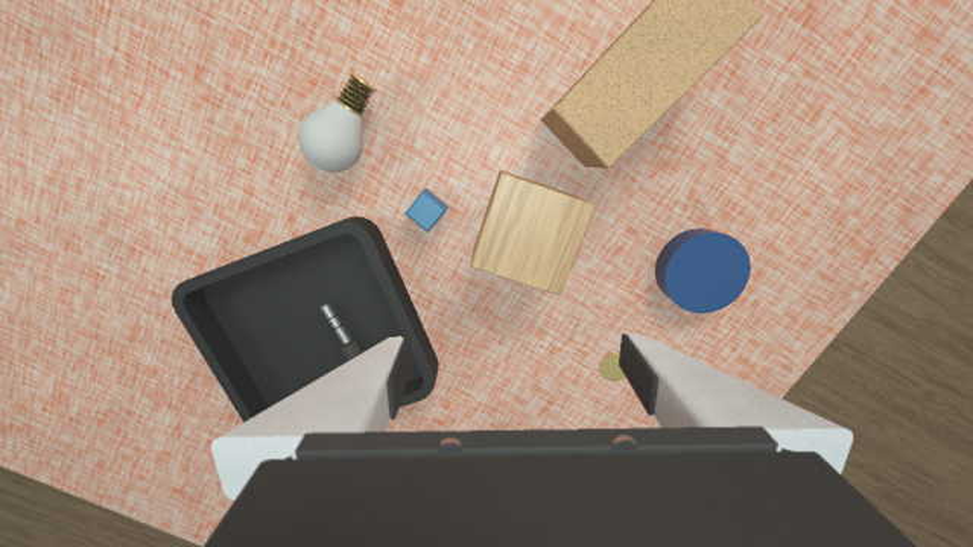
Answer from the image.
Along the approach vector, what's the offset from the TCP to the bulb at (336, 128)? 10.8 centimeters
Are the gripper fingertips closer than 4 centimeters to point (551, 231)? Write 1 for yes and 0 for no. 0
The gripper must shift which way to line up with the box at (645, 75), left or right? right
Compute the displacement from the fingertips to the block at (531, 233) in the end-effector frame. 1.4 centimeters to the right / 2.1 centimeters up / 8.2 centimeters forward
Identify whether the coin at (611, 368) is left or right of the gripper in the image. right
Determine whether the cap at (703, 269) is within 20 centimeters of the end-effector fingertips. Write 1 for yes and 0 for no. 1
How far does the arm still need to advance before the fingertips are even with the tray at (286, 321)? 13.0 centimeters
